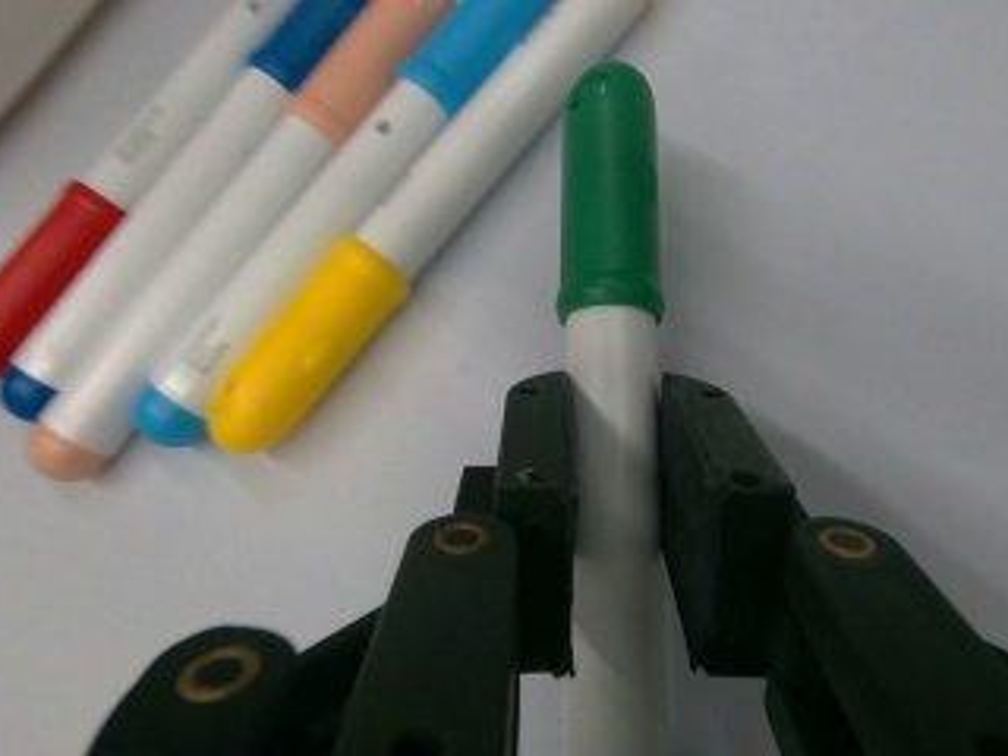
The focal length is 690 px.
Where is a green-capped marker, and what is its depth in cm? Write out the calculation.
Location: (612, 237)
Opposite edges: (565, 192), (656, 192)
Size in the image = 656 - 565 = 91 px
True size: about 1.4 cm
Depth = focal length * true size / size in the image = 690 * 1.4 / 91 = 10.6 cm
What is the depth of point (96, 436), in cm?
13.5
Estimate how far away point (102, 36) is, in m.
0.18
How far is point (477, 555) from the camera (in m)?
0.07
